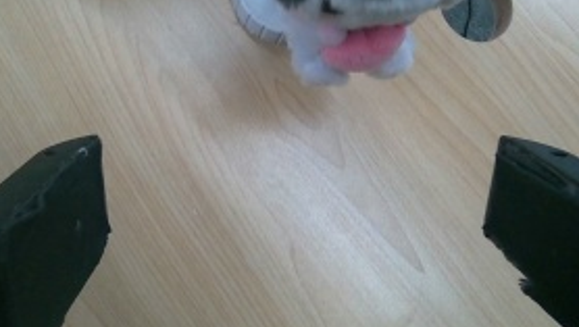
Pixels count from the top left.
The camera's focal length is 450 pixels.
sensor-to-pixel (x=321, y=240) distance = 25.1 cm
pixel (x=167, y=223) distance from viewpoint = 23.3 cm
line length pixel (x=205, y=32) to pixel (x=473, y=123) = 16.7 cm
